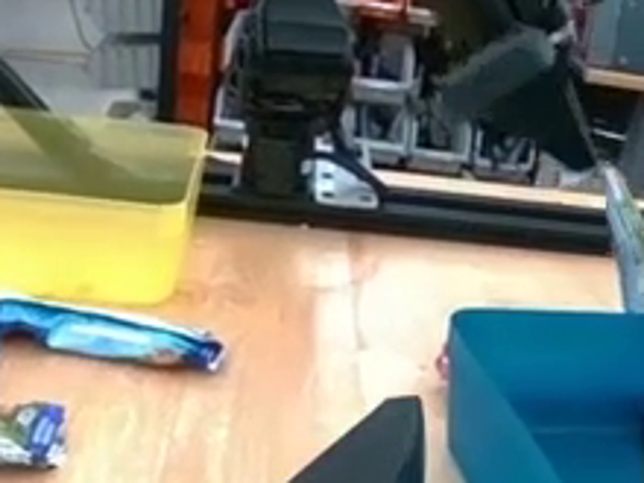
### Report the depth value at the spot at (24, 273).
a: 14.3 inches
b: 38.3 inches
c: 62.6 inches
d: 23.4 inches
d

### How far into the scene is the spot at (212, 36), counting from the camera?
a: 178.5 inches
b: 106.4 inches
b

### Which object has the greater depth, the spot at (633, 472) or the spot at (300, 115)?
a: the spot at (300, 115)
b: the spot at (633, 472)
a

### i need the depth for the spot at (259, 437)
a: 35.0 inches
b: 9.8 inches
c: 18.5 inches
c

